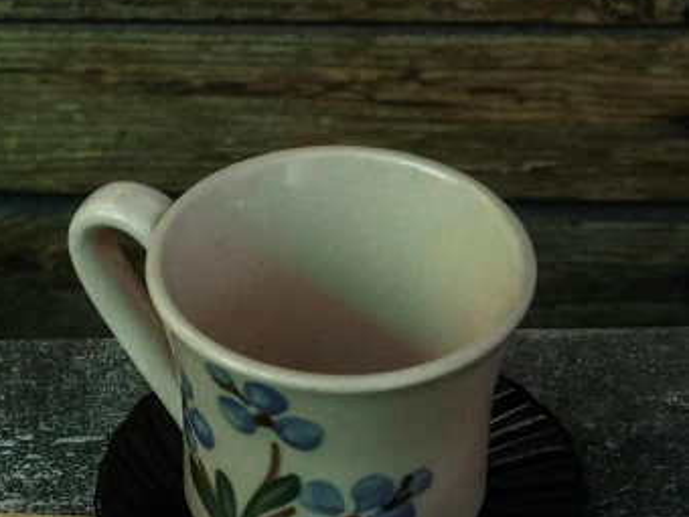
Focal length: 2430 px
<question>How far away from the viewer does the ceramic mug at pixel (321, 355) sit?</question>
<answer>The ceramic mug at pixel (321, 355) is at a depth of 58.6 centimeters.</answer>
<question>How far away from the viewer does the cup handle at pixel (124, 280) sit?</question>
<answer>The cup handle at pixel (124, 280) is at a depth of 56.1 centimeters.</answer>
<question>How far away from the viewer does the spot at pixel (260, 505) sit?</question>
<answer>The spot at pixel (260, 505) is at a depth of 52.3 centimeters.</answer>
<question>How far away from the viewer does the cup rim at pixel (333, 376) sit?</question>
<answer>The cup rim at pixel (333, 376) is at a depth of 51.5 centimeters.</answer>
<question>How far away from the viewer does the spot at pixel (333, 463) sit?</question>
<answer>The spot at pixel (333, 463) is at a depth of 51.0 centimeters.</answer>
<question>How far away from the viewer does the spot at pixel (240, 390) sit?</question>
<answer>The spot at pixel (240, 390) is at a depth of 50.8 centimeters.</answer>
